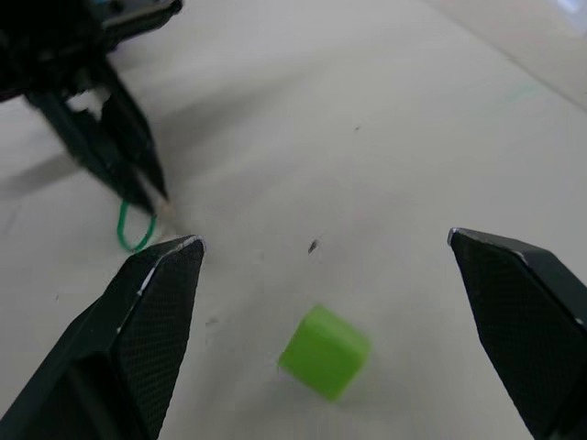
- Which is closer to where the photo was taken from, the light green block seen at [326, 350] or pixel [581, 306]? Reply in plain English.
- Pixel [581, 306] is in front.
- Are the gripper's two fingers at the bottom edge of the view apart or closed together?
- Apart
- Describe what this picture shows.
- A wrist camera looks down past two dark gripper fingers at a small block on a pale, slightly marked surface, with a blurry dark mechanical object and a thin loop at the upper left.
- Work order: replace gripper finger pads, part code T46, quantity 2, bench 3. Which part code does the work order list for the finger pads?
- T46
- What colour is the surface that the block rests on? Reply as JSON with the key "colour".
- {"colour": "white"}
